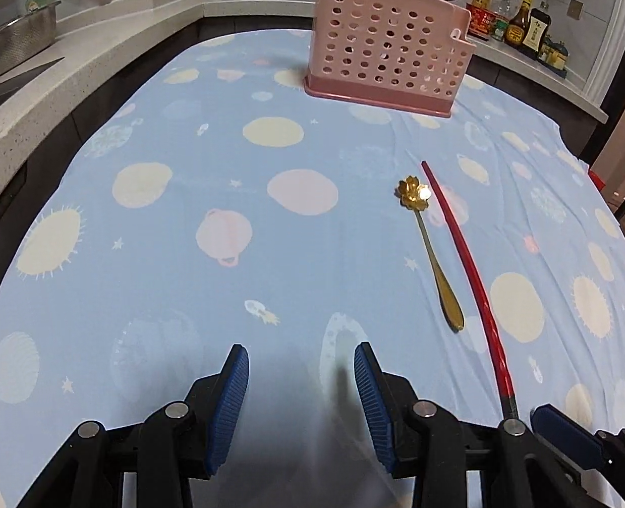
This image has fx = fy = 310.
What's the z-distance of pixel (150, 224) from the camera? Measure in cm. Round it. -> Approximately 18 centimetres.
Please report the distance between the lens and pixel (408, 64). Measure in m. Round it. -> Approximately 0.28 metres.
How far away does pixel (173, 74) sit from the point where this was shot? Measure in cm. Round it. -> Approximately 32 centimetres.
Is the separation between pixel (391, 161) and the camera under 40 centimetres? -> Yes.
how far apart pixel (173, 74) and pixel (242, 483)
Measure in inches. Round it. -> Approximately 17 inches.
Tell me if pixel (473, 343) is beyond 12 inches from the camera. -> No.
